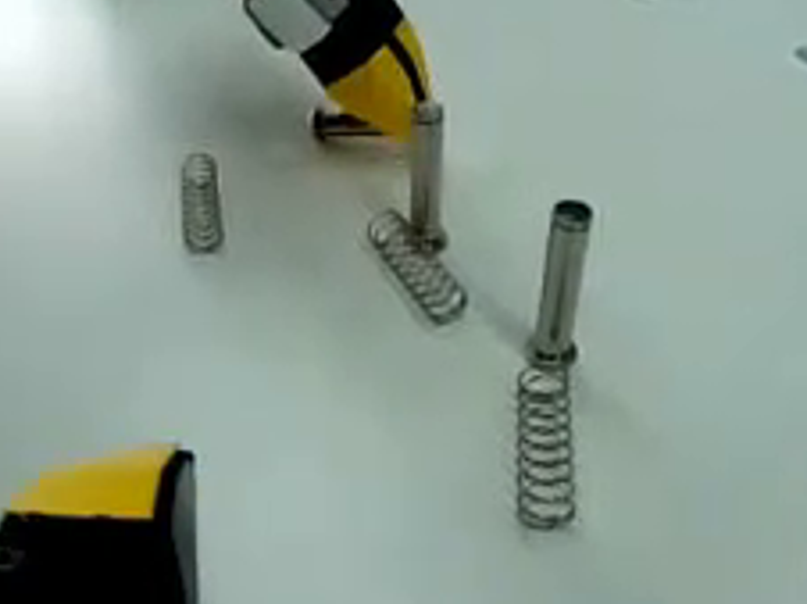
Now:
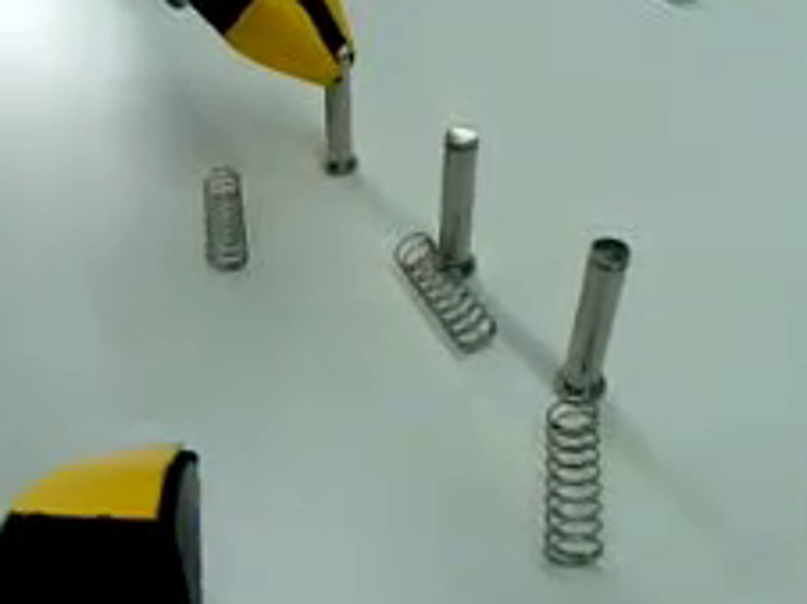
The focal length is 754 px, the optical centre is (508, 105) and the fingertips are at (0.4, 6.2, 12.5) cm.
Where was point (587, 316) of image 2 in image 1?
[553, 281]
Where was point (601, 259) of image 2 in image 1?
[564, 221]
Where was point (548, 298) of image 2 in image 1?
[516, 267]
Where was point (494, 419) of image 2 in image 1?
[466, 389]
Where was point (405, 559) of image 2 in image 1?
[379, 527]
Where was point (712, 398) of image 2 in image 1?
[684, 363]
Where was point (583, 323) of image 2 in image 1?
[550, 288]
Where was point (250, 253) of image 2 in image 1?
[225, 236]
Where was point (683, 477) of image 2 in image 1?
[656, 440]
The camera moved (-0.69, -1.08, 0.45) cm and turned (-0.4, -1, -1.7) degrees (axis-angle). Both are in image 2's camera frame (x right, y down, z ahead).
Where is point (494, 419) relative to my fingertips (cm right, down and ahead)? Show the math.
Match in image 1: (466, 389)
Lens distortion: too large to triangulate
Depth by eye ≈ 21.5 cm
Right of the camera ≈ -0.4 cm
Down from the camera ≈ 9.5 cm
Offset = (right, down, depth) - fingertips = (-0.4, 9.5, 21.5) - (0.4, 6.2, 12.5) = (-0.8, 3.3, 9.0) cm
Would the fingertips close on that exact spot? no
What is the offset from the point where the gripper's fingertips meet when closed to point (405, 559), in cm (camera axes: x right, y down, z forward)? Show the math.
Match in image 1: (379, 527)
Lens distortion: too large to triangulate
Depth by eye ≈ 16.8 cm
Right of the camera ≈ -2.7 cm
Down from the camera ≈ 11.7 cm
Offset = (right, down, depth) - fingertips = (-2.7, 11.7, 16.8) - (0.4, 6.2, 12.5) = (-3.1, 5.5, 4.3) cm
Would the fingertips close on that exact spot? no
